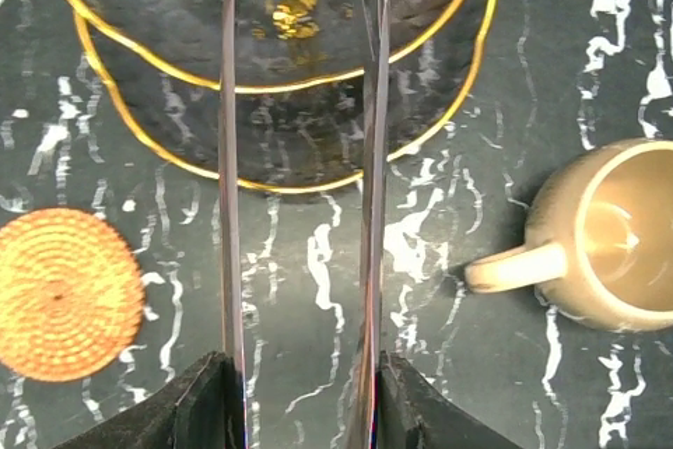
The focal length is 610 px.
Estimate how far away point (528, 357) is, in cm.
37.8
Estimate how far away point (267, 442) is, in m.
0.38
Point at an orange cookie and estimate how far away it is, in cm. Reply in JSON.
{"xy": [56, 293], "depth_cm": 37.4}
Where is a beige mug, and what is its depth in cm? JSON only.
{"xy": [637, 234], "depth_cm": 35.8}
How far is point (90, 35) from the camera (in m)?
0.37
